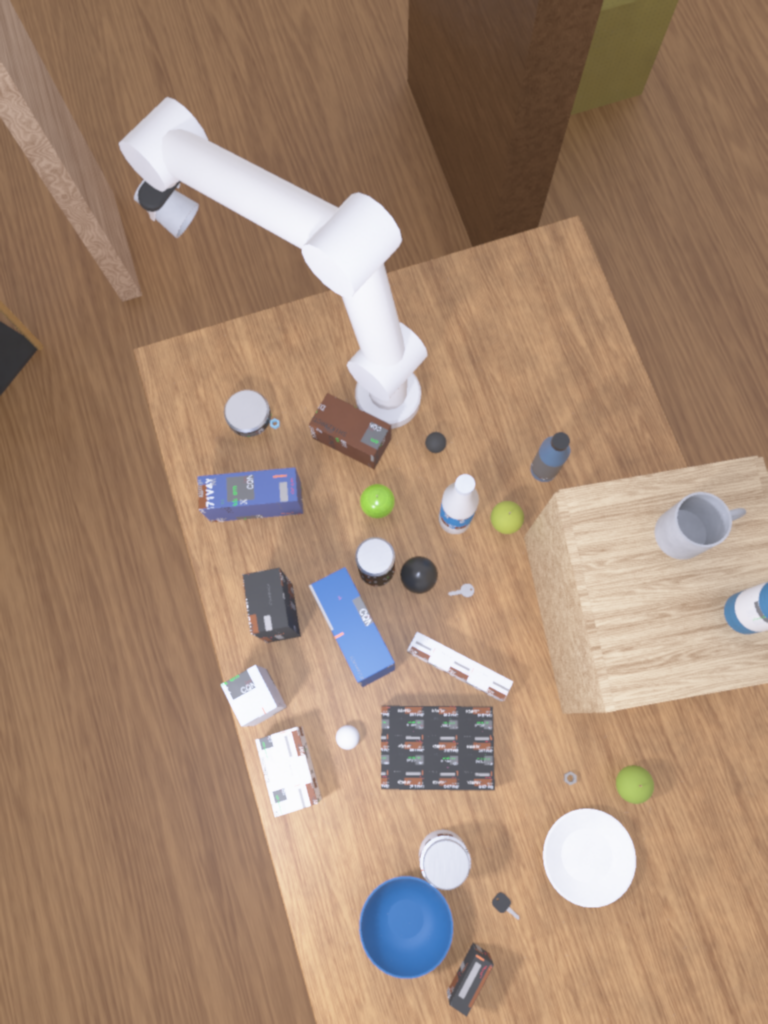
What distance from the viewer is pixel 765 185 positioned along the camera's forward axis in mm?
2622

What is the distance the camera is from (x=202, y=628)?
2.31 m

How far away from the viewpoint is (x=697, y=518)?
1195 mm

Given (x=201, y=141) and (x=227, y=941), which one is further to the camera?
(x=227, y=941)

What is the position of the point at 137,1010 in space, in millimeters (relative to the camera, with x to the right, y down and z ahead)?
(-619, 1252, 2084)

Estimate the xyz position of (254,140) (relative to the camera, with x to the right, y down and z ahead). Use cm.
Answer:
(-42.0, -120.4, 268.9)

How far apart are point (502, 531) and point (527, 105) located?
102.0 cm

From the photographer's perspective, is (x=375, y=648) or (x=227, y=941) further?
(x=227, y=941)

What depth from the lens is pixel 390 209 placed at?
262.1 centimetres

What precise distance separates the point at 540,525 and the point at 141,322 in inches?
65.55

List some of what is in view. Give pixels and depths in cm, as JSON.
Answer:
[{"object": "mug", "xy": [696, 524], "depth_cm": 119.3}]

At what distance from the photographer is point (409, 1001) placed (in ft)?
4.36

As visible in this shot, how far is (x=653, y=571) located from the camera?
118.2 cm

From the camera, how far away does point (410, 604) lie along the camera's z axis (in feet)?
4.86

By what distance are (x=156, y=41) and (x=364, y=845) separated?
2659 millimetres

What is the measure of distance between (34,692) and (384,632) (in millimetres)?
1285

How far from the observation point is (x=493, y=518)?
1.48 m

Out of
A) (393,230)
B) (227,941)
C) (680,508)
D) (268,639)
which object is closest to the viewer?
(393,230)
